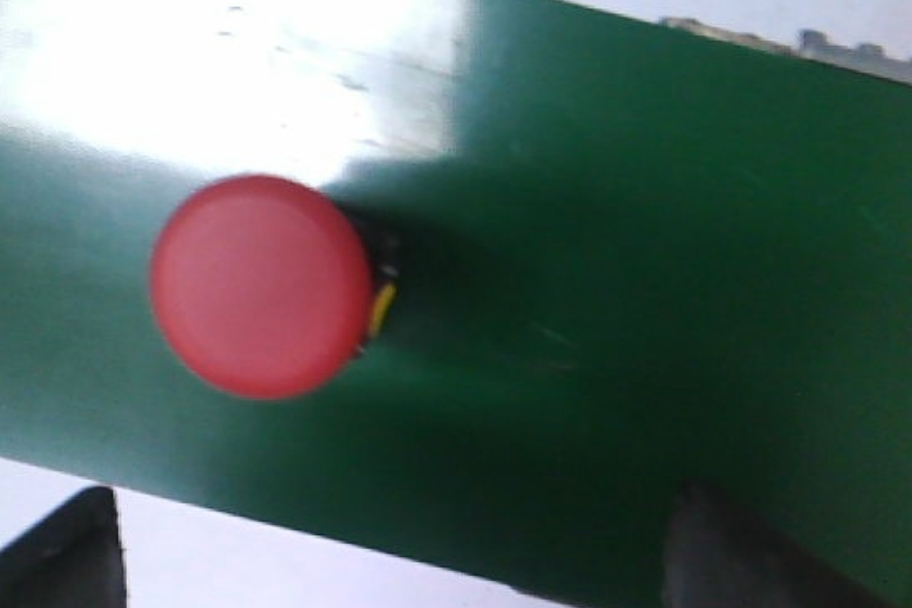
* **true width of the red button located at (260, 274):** 0.035 meters
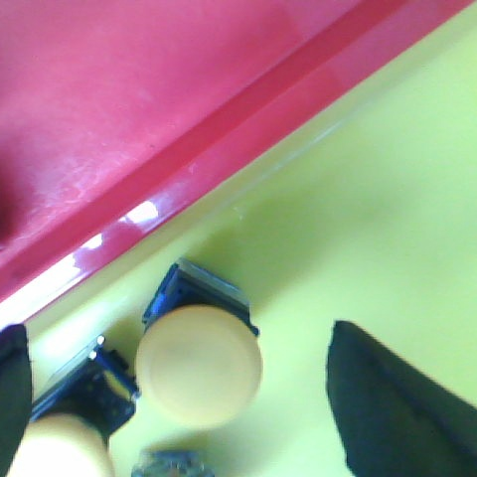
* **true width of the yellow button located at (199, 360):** 0.037 meters
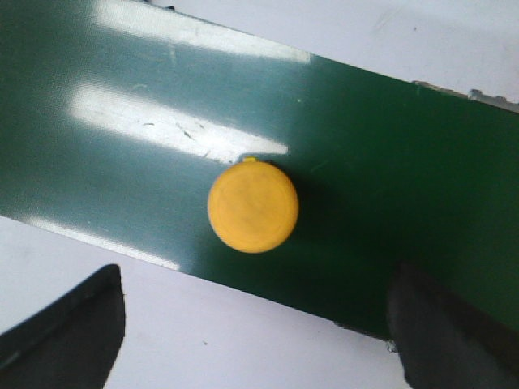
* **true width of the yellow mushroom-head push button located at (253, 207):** 0.040 meters
